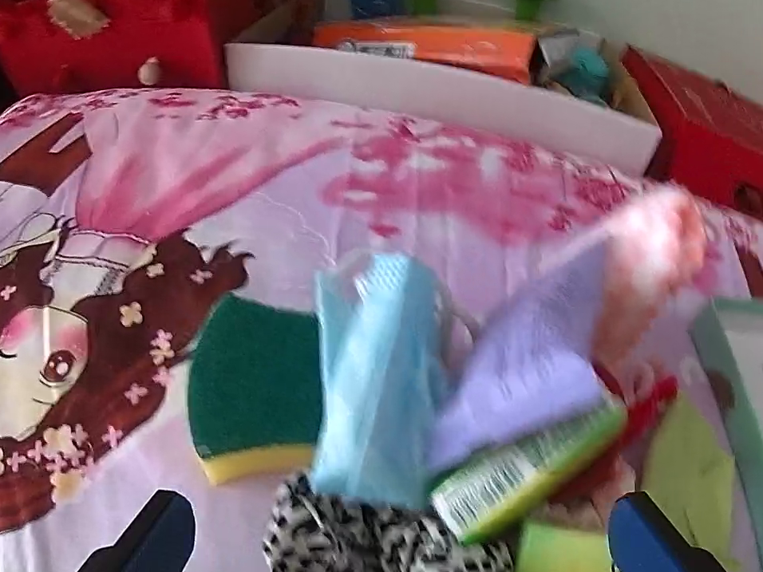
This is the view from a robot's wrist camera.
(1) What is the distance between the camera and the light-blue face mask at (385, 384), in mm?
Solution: 141 mm.
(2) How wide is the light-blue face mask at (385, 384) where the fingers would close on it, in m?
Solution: 0.04 m.
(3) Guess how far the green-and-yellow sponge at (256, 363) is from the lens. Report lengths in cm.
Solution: 18 cm.
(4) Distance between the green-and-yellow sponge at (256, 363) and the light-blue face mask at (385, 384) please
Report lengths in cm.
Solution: 7 cm.
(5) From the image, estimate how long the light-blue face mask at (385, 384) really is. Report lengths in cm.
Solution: 8 cm.
